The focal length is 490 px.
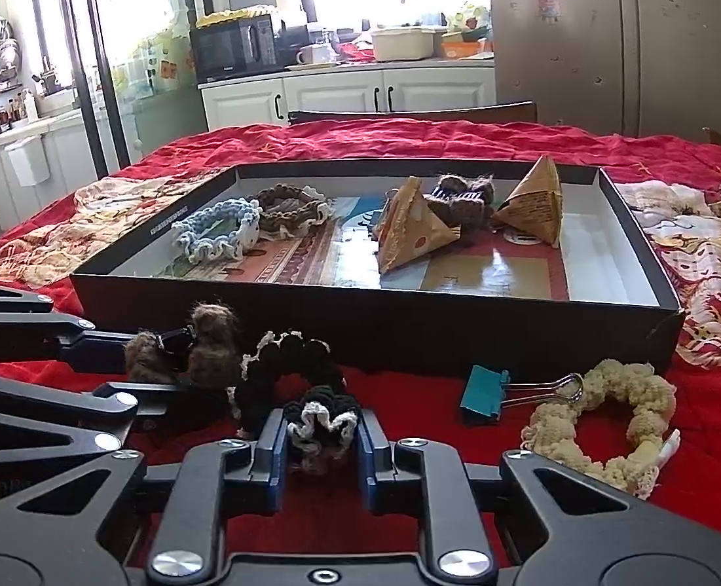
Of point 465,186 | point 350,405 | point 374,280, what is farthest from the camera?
point 465,186

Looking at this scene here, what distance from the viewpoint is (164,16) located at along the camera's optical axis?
6.472 feet

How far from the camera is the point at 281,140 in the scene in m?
0.66

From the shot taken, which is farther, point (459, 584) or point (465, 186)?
point (465, 186)

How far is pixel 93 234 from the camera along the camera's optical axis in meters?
0.43

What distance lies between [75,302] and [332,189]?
0.23 m

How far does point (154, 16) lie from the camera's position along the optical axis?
192.3 cm

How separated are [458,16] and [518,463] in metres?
2.10

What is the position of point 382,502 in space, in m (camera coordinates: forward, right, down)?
(0.095, 0.005, 0.043)

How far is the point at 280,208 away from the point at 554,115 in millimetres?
1238

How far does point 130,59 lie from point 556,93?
1739 millimetres

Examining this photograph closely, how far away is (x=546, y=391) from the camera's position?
19.2 centimetres

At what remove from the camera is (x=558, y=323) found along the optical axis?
18.4 cm

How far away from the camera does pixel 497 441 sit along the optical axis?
177 millimetres

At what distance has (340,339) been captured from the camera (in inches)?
8.57

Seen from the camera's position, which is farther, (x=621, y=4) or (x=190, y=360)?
(x=621, y=4)

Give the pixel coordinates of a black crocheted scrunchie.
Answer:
[287, 376]

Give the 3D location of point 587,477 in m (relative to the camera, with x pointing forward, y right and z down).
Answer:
(0.078, 0.042, 0.033)

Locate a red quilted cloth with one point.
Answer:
(458, 153)
